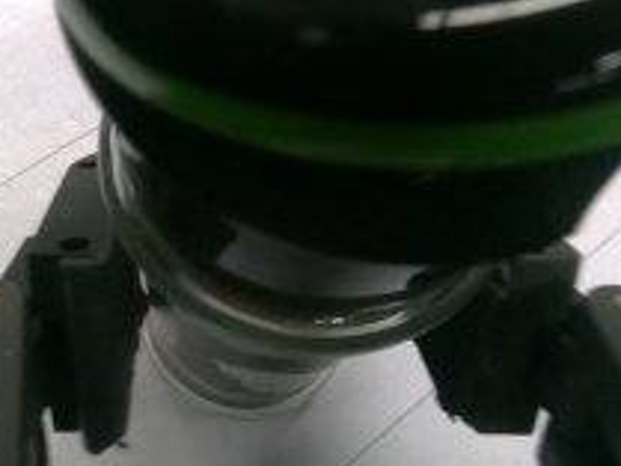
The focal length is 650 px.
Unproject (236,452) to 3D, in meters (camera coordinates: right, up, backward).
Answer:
(-0.015, -0.044, -0.126)

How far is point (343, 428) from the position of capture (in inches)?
5.19

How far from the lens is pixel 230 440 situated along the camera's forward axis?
0.415ft

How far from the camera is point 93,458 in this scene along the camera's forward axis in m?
0.120

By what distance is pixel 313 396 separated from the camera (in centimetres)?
13.2

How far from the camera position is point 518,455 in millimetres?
137

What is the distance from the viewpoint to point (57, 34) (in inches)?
6.02

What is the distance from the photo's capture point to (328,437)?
131mm

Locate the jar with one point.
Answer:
(432, 40)

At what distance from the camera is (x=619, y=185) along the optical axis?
16.5cm
